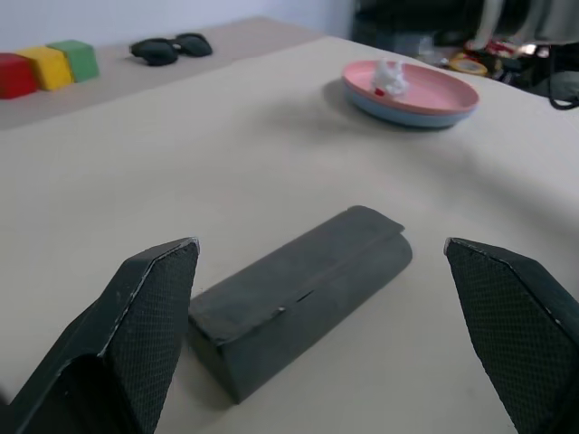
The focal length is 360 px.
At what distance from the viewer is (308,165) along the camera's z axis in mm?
362

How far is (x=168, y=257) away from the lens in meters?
0.081

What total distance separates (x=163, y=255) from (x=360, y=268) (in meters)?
0.163

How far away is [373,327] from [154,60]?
51.5 centimetres

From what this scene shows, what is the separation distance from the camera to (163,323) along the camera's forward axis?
0.075 m

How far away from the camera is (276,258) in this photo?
22.1cm

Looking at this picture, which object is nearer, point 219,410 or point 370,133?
point 219,410

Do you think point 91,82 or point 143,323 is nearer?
point 143,323

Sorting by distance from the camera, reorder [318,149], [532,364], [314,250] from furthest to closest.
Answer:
[318,149]
[314,250]
[532,364]

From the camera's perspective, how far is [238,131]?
1.321 ft

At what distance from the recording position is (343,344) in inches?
8.35

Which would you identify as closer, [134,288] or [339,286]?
[134,288]

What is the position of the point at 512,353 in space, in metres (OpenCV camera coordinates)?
(0.045, 0.027, 0.071)

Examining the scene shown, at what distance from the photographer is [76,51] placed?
45.9cm

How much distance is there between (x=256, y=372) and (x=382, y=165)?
0.264 meters

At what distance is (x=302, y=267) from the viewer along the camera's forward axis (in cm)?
21.3

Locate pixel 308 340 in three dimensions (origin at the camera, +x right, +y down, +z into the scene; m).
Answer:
(0.011, 0.069, 0.202)

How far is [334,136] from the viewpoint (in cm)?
41.7

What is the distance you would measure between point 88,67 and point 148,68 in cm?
8.6

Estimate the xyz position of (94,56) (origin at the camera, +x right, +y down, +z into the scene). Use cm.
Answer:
(-26.5, -22.3, 48.3)

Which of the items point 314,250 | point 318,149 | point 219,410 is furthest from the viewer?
point 318,149

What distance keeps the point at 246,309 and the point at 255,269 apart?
32 mm
